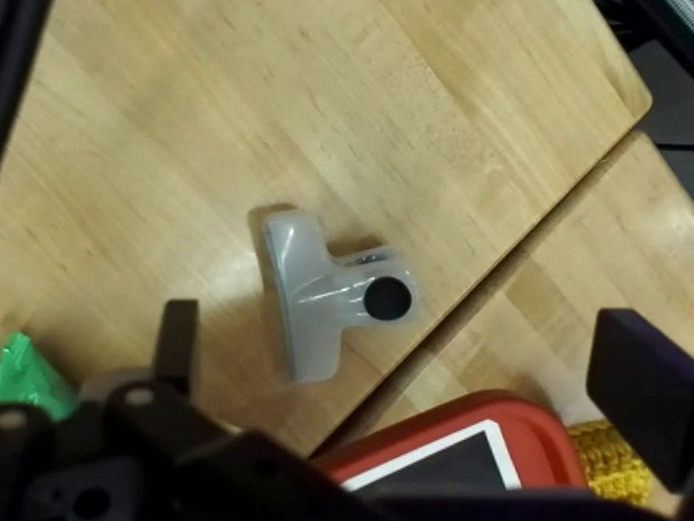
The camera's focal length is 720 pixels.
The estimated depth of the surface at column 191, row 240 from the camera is 342 mm.
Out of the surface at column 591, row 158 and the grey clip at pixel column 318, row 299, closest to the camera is the grey clip at pixel column 318, row 299.
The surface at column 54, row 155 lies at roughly 312 mm from the camera.
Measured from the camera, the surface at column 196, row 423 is 108 mm away.
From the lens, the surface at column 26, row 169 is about 309 mm away.
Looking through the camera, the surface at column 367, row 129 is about 367 mm away.
